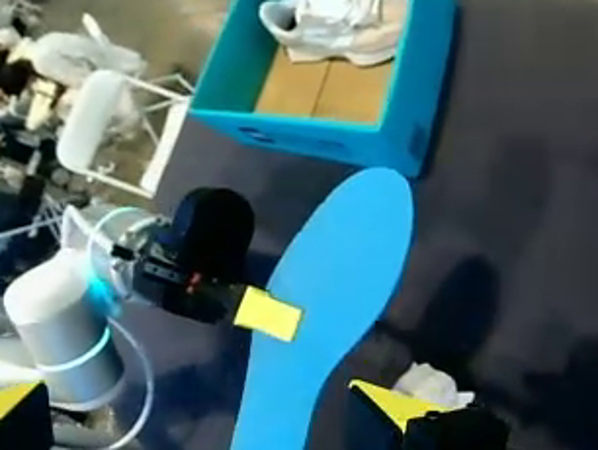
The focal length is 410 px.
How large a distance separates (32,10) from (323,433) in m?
7.30

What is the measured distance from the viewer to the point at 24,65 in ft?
5.47

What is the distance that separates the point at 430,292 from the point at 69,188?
332.0 centimetres

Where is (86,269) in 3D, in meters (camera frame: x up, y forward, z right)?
(-0.049, 0.411, -0.233)

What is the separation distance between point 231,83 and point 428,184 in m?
0.40

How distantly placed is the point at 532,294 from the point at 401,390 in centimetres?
19.7

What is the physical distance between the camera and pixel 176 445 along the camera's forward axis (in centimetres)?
66.5

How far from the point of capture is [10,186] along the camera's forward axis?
2.20 meters

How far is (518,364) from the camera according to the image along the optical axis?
417 mm

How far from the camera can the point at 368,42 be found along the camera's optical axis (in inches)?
22.95

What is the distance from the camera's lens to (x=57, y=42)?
5.383ft

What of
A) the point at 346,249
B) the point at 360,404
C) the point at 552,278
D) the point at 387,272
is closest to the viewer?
the point at 360,404

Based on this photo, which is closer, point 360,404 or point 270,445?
point 360,404

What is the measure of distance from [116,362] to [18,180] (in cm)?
242.1

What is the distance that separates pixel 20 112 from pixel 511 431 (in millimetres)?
3324

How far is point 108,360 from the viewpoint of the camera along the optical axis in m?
0.42

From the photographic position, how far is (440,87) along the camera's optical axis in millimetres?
556

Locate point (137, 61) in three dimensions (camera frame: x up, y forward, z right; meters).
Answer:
(0.923, 2.031, -0.852)

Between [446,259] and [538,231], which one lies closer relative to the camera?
[538,231]

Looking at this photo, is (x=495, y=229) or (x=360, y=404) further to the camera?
(x=495, y=229)

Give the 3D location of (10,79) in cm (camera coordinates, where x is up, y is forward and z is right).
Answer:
(81.0, 168.7, -147.4)

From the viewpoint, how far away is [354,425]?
0.361 feet

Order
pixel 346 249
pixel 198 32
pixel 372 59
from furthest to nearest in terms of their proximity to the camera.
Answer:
1. pixel 198 32
2. pixel 372 59
3. pixel 346 249
